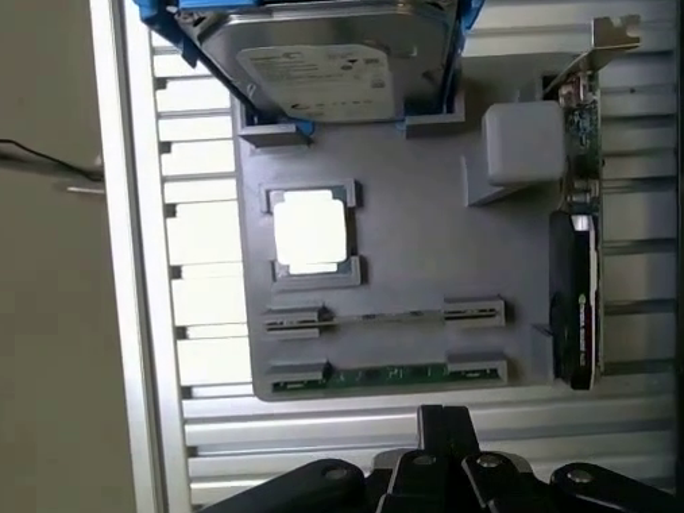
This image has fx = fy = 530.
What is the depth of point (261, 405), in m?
0.350
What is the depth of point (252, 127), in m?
0.291
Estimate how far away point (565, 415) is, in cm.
35.2
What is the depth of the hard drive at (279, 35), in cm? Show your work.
Real span: about 11.1 cm
Endpoints: (164, 37), (464, 33)
Apparent span = sqrt((464 - 164)^2 + (37 - 33)^2) = 300 px
Distance = focal length * real span / apparent span = 530 * 11.1 / 300 = 19.6 cm
